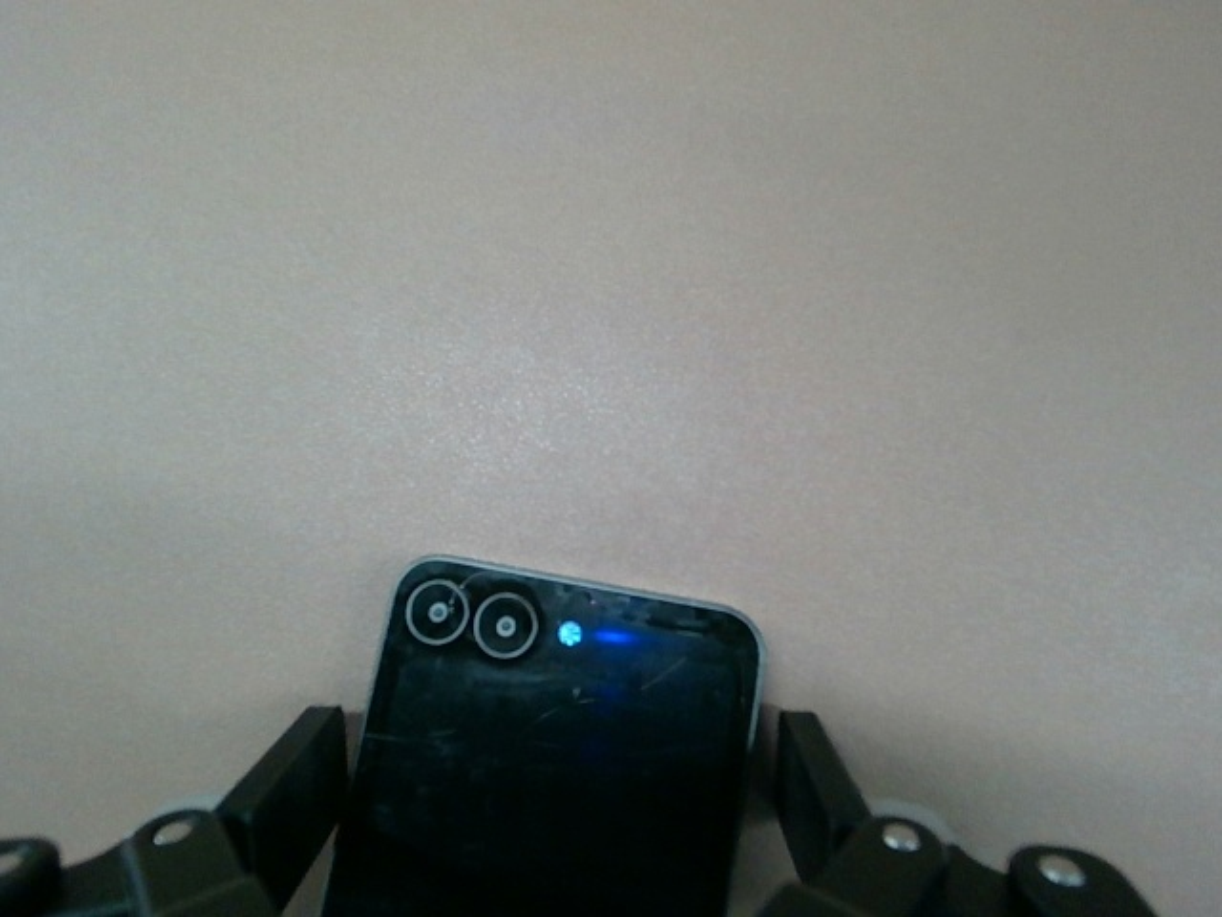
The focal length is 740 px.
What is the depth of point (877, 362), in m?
0.16
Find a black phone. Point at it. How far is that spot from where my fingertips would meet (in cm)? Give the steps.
Where the fingertips would meet: at (567, 730), depth ≈ 16.4 cm
Black phone: at (558, 734), depth ≈ 14.3 cm
Ahead = object depth − fingertip depth = 14.3 − 16.4 = -2.1 cm
Right of the fingertips ≈ 0.0 cm
Down from the fingertips ≈ -0.7 cm
Total distance = √(ahead² + right² + down²) = √((-2.1)² + 0.0² + (-0.7)²) = 2.2 cm
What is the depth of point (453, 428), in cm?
16.4
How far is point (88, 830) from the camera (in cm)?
15.2
